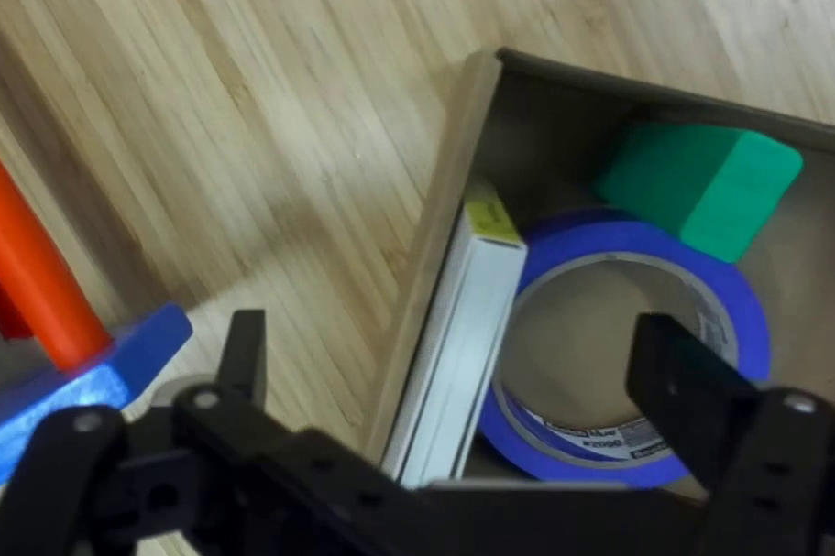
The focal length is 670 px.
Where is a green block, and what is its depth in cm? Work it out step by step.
Location: (699, 177)
Endpoints: (668, 231), (724, 127)
Size in pixels = √((724 − 668)² + (231 − 127)²) = 118 px
Physical size ≈ 2.8 cm
Distance = focal length × physical size / size in pixels = 670 × 2.8 / 118 = 15.9 cm
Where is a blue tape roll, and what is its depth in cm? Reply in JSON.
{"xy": [581, 236], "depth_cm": 22.5}
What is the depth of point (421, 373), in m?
0.17
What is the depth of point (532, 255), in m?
0.23
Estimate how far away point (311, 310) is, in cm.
27.6
